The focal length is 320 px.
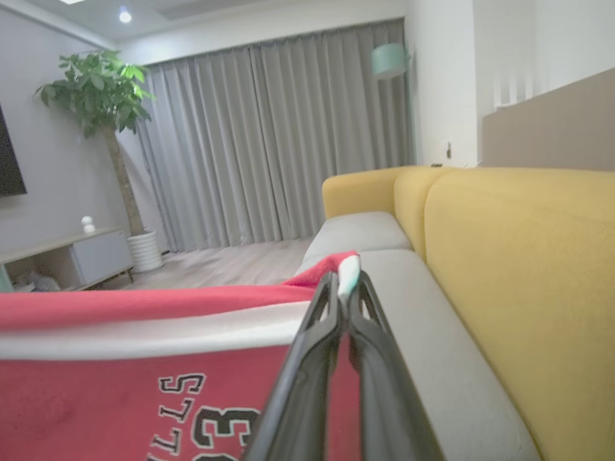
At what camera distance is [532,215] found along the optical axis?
49.9cm

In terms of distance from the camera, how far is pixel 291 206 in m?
3.616

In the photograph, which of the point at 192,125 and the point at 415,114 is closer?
the point at 415,114

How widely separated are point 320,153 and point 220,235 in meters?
1.493

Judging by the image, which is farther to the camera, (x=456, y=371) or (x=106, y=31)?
(x=106, y=31)

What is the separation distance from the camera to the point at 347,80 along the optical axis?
3.284 metres

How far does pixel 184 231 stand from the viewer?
385.6cm

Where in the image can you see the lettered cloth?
(91, 385)

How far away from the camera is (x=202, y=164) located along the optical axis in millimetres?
3680

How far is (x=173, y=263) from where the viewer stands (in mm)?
3387

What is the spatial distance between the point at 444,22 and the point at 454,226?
152.8 cm

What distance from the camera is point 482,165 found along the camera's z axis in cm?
145.7

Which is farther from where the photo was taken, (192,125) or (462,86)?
(192,125)

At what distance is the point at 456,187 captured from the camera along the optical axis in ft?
3.159

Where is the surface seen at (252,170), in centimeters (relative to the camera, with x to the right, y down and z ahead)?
(-58.9, -64.6, 360.5)

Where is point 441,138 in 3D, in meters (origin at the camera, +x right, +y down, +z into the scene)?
(0.900, -0.621, 2.107)

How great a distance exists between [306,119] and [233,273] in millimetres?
1786

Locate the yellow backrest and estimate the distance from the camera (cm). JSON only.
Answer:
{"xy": [571, 287], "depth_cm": 36.4}

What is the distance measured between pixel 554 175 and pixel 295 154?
3.059 metres
